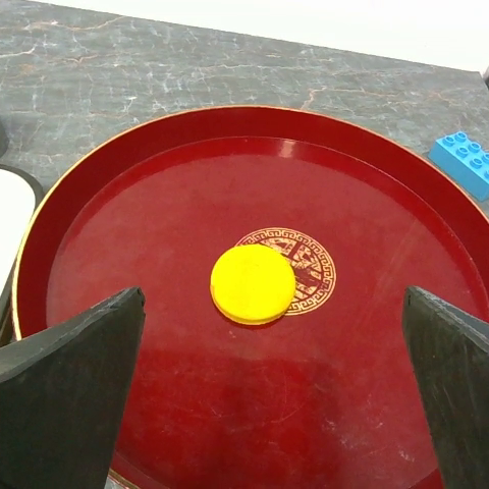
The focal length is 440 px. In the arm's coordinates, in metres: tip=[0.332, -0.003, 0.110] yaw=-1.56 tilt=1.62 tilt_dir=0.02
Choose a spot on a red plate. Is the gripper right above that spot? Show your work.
Red plate: at (276, 406)
Going straight down, the gripper lands at: (244, 411)
Offset right in the image ≈ 0.017 m
Offset up in the image ≈ 0.004 m
Image right, in the arm's axes = (cos(yaw), sin(yaw)) = (cos(-1.56), sin(-1.56)) = (0.011, -1.000)
Image up, in the arm's axes = (-sin(yaw), cos(yaw)) = (1.000, 0.011)
Move = offset right * image right + offset up * image up = 0.017 * (0.011, -1.000) + 0.004 * (1.000, 0.011) = (0.004, -0.017) m
Goal = tip + move = (0.332, -0.003) + (0.004, -0.017) = (0.336, -0.020) m
Length of the move = sqrt(0.004^2 + (-0.017)^2) = 0.017 m
Lined up (within 0.02 m)? 0.017 < 0.02, so yes
